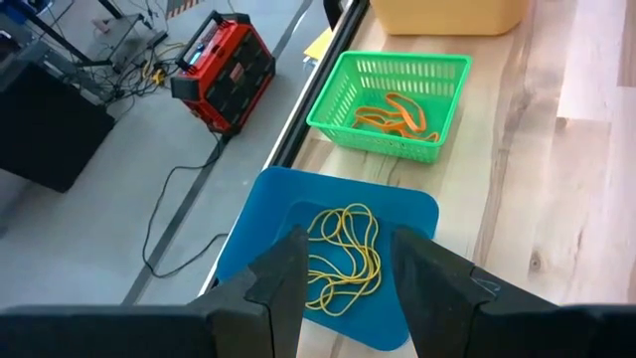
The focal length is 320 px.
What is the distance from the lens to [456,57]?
0.327 m

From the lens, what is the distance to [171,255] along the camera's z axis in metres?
1.524

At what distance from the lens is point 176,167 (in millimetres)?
1801

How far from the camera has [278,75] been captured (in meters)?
1.837

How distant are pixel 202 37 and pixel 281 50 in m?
0.509

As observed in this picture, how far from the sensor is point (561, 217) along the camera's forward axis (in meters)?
0.280

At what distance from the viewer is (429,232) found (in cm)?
27.3

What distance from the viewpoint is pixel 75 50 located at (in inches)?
96.99

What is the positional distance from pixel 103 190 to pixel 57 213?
1.255 feet

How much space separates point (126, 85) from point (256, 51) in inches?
55.31

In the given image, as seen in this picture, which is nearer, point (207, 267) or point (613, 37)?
point (613, 37)

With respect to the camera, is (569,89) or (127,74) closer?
(569,89)

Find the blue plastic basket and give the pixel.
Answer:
(268,215)

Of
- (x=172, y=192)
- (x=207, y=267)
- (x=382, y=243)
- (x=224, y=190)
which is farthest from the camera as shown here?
(x=172, y=192)

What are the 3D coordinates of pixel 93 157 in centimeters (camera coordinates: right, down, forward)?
(-153.9, -16.6, 216.2)

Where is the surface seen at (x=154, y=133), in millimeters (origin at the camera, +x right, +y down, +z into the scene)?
(-1053, -306, 2028)

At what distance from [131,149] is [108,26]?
149.6cm

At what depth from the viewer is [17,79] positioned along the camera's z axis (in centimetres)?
174.4
